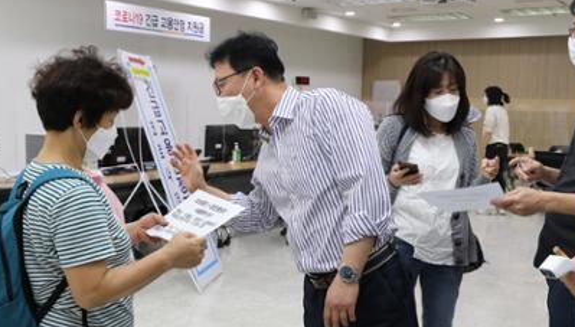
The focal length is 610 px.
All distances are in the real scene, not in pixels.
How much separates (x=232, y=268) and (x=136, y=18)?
3372mm

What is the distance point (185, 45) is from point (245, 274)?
5108 mm

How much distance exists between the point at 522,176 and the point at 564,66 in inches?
435

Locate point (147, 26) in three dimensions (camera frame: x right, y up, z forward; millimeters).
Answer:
(-1654, 1616, 7195)

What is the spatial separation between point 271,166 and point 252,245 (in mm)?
4485

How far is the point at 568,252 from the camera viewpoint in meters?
1.87

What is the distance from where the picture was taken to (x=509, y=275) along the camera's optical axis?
5329 mm

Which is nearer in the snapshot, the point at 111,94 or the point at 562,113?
the point at 111,94

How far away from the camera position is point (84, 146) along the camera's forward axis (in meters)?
1.45

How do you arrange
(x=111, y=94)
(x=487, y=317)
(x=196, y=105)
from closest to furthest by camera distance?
(x=111, y=94) < (x=487, y=317) < (x=196, y=105)

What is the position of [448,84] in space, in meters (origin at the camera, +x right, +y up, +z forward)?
(0.58, 0.29, 2.34)

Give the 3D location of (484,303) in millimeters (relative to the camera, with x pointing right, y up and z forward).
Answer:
(1400, -1003, 4496)

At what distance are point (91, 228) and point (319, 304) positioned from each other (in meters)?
0.78

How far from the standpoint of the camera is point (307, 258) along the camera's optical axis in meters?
1.74

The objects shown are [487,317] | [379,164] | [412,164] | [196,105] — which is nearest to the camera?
[379,164]

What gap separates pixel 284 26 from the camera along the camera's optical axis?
11.5 metres

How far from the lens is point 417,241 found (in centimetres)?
237

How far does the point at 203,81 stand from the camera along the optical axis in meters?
9.73

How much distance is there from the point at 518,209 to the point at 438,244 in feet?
2.09

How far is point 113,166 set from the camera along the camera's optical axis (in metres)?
5.81

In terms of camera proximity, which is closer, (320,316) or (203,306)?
(320,316)

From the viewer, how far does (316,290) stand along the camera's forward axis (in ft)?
5.85

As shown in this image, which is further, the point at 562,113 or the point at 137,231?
the point at 562,113
